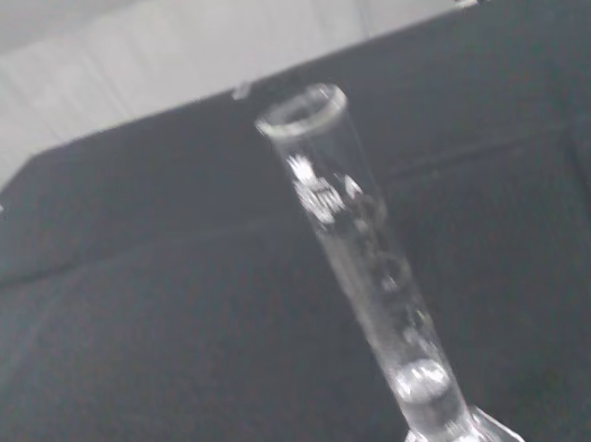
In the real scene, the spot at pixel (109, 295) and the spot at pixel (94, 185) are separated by 25.4 cm, point to point.
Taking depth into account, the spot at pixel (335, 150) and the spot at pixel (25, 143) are 202.2 cm apart.
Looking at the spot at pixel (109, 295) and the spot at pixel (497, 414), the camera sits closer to the spot at pixel (497, 414).
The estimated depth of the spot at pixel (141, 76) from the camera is 193.5 cm.
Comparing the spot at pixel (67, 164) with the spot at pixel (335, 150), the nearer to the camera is the spot at pixel (335, 150).
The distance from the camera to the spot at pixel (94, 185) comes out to 80.2 cm.
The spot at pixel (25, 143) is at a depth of 205.9 cm.
